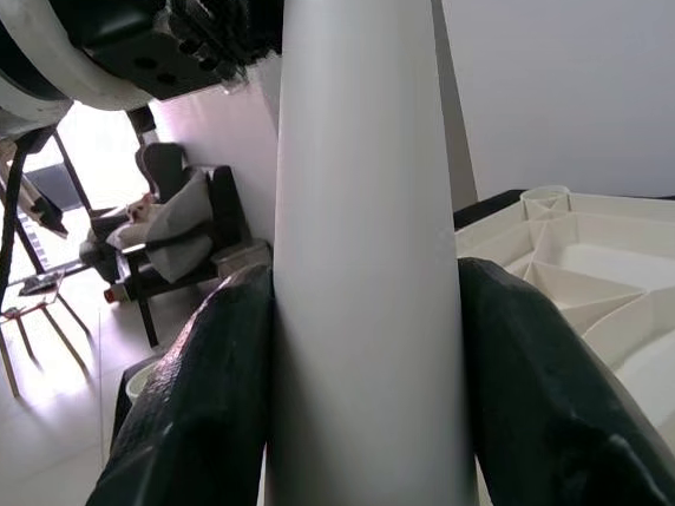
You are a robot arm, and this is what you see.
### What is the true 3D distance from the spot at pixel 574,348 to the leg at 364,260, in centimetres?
3.1 centimetres.

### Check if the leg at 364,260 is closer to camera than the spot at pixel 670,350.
Yep.

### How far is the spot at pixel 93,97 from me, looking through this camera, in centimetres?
14.0 centimetres.

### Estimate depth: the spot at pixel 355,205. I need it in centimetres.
7.8 centimetres.

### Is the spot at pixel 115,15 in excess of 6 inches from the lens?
Nope.

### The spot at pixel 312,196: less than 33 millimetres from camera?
Nope.

